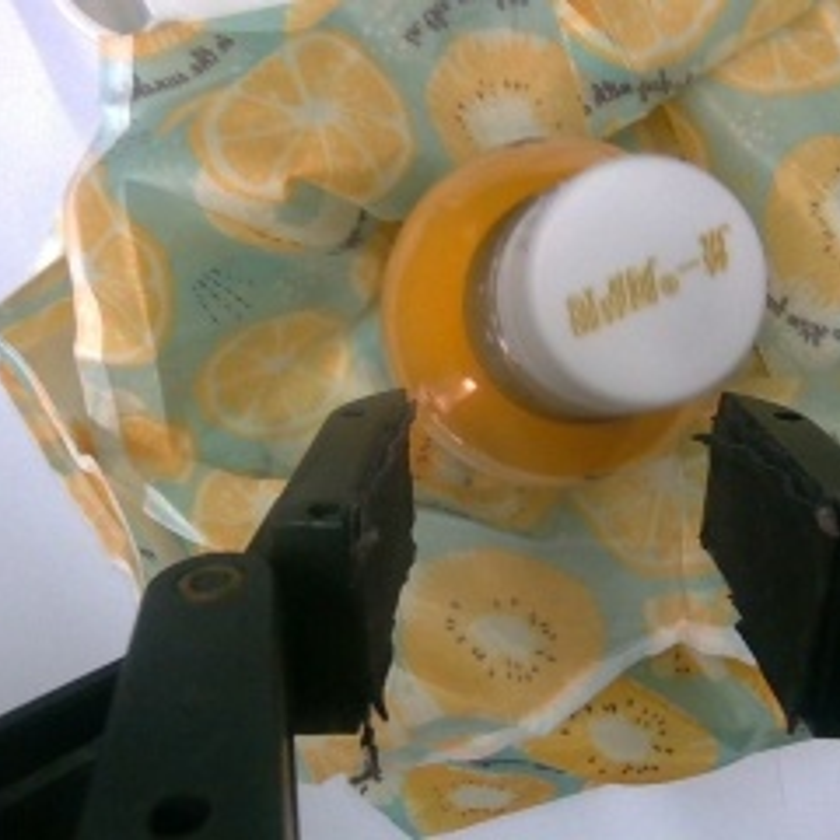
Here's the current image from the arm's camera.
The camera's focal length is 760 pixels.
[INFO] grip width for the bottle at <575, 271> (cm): 5
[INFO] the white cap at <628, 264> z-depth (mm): 88
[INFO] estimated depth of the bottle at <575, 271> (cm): 9
